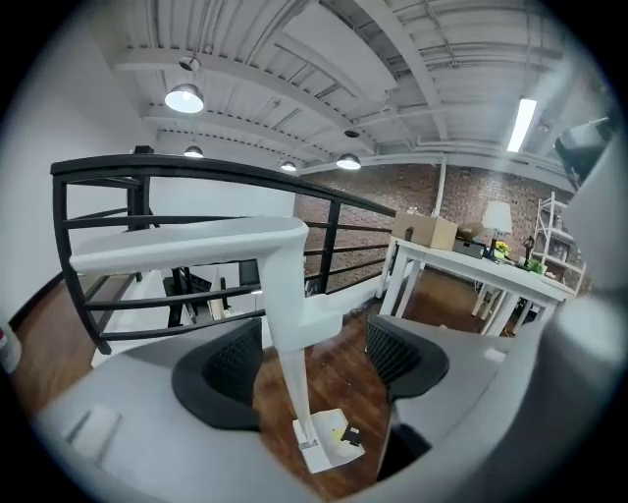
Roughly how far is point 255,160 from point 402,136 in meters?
4.780

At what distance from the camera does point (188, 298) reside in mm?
504

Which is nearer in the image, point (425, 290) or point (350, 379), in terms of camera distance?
point (350, 379)

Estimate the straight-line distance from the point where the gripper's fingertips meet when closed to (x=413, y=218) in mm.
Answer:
728

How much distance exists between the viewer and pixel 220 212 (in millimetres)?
4558

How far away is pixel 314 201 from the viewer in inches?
223.16

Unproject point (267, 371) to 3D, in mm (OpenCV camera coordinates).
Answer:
(-255, 674, 641)

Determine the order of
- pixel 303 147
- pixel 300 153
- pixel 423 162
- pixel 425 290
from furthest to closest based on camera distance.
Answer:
pixel 300 153 → pixel 303 147 → pixel 423 162 → pixel 425 290

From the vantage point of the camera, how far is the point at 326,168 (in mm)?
5077

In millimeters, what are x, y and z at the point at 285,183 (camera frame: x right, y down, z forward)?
(-143, -307, 677)

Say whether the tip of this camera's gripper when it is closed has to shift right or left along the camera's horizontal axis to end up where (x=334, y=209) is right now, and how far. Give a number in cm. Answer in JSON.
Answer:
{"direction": "right", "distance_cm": 11.9}

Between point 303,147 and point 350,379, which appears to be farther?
point 303,147

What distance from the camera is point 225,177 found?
50.6 cm

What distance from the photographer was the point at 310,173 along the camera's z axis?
5.852 m

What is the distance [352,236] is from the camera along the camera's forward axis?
4442mm

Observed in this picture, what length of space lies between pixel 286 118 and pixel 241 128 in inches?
46.62

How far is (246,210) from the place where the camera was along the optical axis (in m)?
5.123

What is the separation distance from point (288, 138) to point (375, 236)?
12.567 feet

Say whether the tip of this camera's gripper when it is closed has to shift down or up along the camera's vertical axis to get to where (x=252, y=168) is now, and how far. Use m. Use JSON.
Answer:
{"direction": "up", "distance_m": 0.379}

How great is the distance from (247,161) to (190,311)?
17.278 feet

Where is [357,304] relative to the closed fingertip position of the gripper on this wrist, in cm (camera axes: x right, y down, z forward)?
(41.7, 51.3, 127.8)

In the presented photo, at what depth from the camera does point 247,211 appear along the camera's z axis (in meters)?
5.146

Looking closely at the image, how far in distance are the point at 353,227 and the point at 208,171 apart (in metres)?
0.987

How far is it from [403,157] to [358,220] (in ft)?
6.826

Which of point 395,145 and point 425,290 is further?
point 395,145

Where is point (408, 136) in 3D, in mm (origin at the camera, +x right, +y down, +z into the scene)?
(1933, -2285, 2332)

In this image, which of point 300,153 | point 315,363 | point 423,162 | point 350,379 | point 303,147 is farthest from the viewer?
point 300,153
